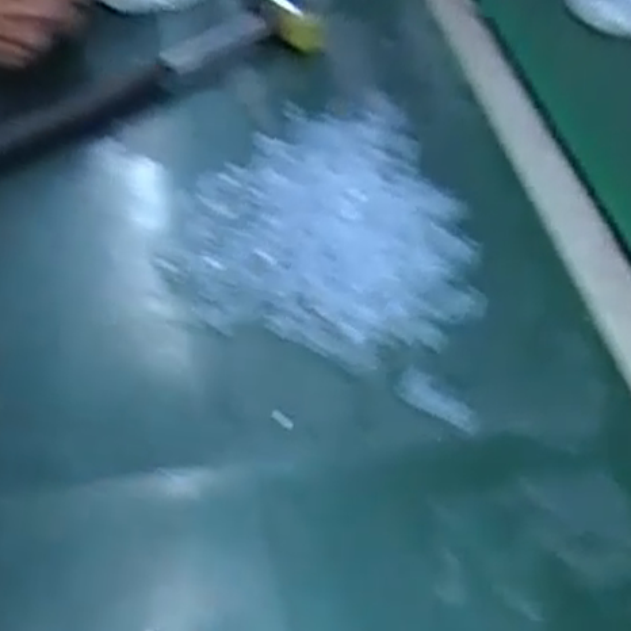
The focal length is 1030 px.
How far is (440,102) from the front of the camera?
0.64m

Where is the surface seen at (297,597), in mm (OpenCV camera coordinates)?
(-7, 113, 409)

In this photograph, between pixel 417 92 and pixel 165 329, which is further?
pixel 417 92

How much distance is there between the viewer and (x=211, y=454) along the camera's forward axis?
18.08 inches

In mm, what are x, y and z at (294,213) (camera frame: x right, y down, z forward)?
(-12, -54, 555)

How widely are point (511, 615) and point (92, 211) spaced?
1.018ft

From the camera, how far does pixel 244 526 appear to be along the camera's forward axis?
43.2 cm

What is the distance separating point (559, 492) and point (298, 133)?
268mm

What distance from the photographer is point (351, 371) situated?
48.9 centimetres

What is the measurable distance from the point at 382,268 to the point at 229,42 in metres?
0.23

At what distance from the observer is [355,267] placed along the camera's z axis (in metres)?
0.53

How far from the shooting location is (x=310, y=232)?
0.54 m

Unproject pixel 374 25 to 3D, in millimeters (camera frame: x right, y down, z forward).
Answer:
(37, -191, 704)

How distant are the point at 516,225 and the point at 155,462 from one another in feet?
0.76

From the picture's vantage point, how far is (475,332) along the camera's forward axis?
513 mm

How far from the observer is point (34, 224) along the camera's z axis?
0.57 meters

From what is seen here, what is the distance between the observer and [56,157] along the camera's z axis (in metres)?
0.60

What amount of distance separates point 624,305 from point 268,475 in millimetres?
221

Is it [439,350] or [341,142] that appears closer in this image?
[439,350]

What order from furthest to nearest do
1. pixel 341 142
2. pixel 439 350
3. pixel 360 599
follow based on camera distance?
pixel 341 142 → pixel 439 350 → pixel 360 599

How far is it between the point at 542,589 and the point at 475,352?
123 mm

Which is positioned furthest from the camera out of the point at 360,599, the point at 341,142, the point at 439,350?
the point at 341,142
